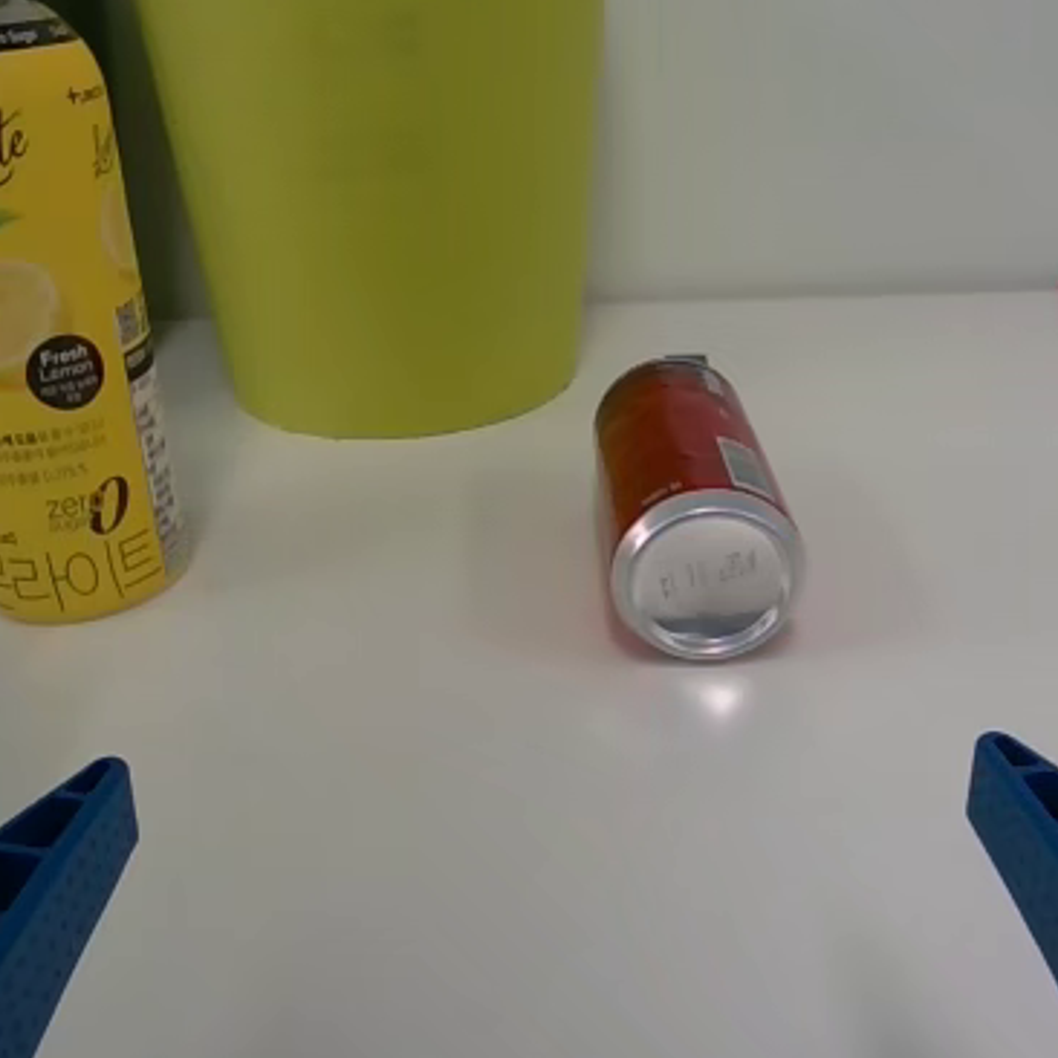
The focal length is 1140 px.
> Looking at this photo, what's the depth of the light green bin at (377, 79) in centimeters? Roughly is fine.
About 39 centimetres
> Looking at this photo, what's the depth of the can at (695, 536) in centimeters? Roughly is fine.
About 29 centimetres
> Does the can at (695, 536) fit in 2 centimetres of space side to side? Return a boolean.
False
